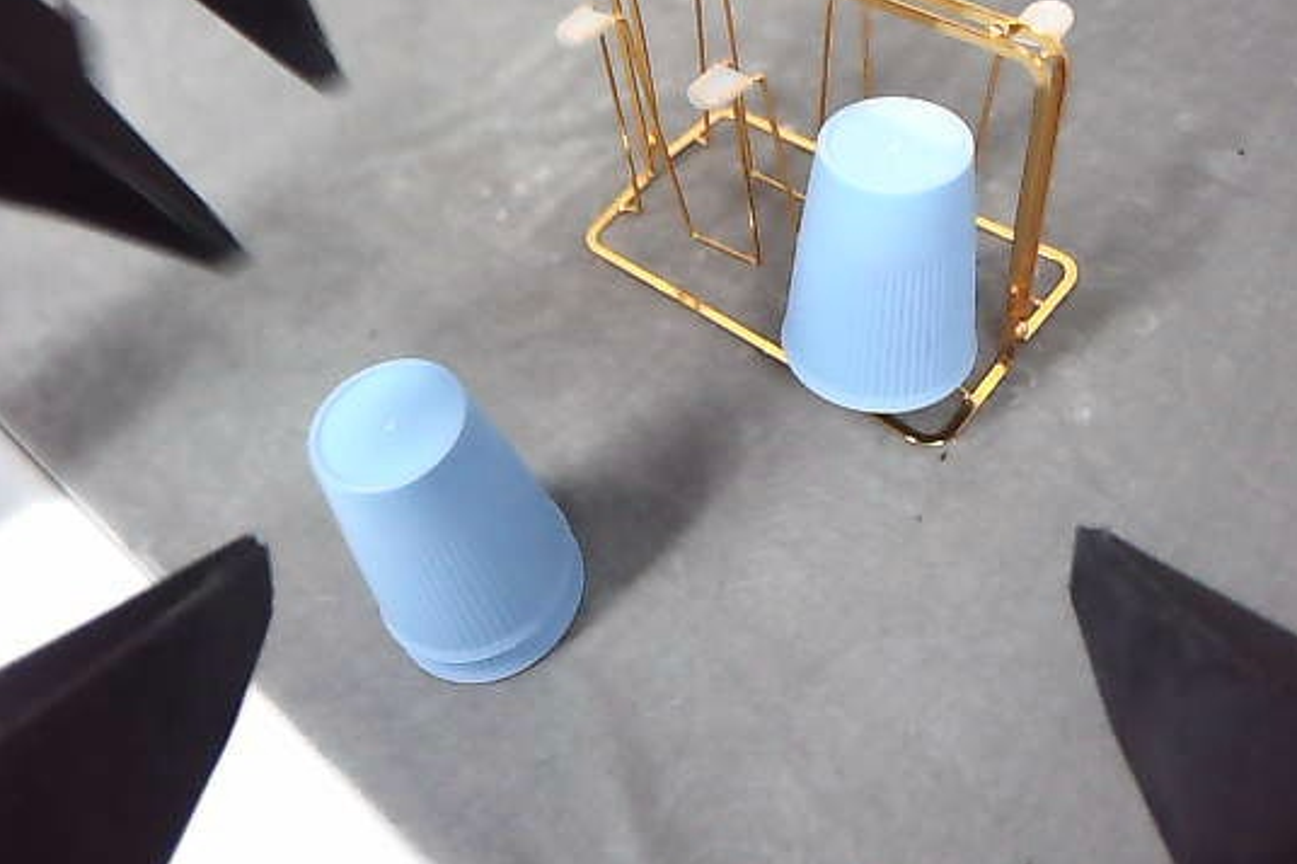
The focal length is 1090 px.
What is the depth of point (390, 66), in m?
0.731
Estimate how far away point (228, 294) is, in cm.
61.9
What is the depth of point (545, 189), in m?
0.631
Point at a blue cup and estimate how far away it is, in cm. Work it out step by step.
Position in the image: (465, 553)
Edge pixels: (357, 563), (530, 476)
Apparent size = sqrt((530 - 357)^2 + (563 - 476)^2) = 194 px
Real size ≈ 6.9 cm
Distance from the camera = focal length * real size / apparent size = 1090 * 6.9 / 194 = 38.8 cm
